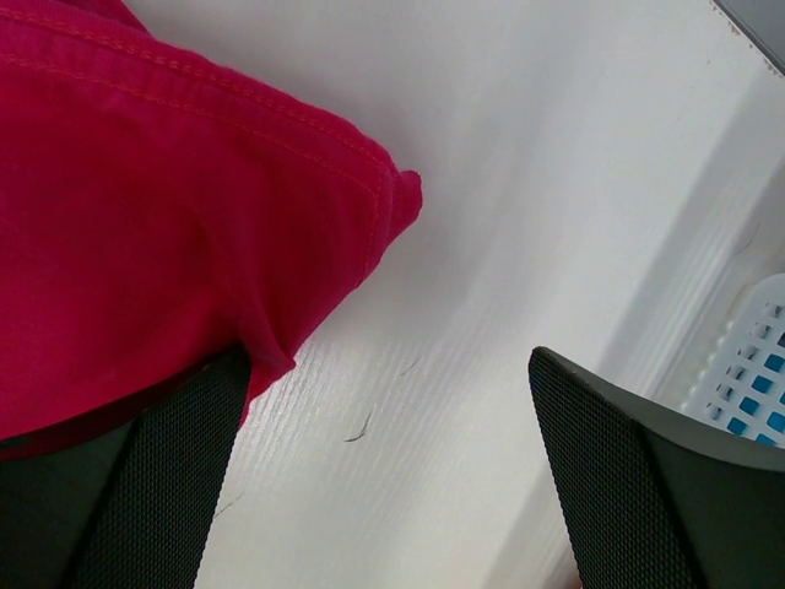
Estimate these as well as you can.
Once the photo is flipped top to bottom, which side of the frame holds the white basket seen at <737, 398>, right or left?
right
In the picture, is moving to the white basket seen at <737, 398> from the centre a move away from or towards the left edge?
away from
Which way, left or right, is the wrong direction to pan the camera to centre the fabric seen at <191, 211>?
right
